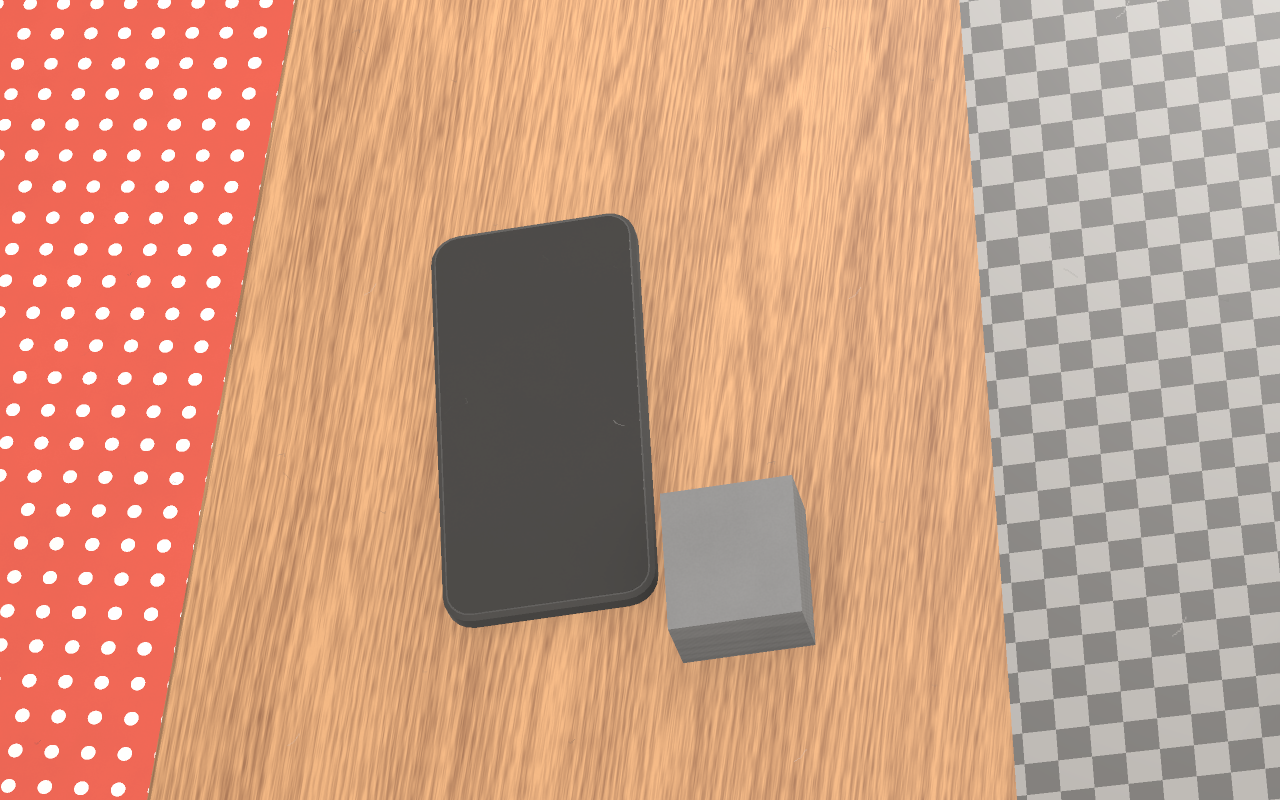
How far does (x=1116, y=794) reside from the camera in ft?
4.984

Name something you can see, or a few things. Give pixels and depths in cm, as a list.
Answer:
- block [737, 569]: 155.9 cm

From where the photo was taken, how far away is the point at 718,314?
64.38 inches

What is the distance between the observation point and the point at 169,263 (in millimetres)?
2440

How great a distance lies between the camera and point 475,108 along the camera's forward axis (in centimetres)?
169.5

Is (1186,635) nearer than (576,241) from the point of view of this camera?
Yes

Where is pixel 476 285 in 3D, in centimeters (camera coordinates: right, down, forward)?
(-5.5, -3.9, 165.1)

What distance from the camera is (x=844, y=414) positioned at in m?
1.607

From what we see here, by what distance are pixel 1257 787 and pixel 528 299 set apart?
0.306 m

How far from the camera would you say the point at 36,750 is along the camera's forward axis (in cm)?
232.2

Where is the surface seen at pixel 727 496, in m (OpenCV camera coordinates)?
(0.028, 0.031, 1.573)

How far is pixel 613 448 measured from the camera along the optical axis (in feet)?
5.280

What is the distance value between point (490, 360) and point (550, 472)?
0.163ft

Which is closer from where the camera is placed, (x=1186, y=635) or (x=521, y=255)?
(x=1186, y=635)

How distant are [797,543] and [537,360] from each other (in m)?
0.125

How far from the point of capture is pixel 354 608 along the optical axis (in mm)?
1610

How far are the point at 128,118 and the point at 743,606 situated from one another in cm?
100.2
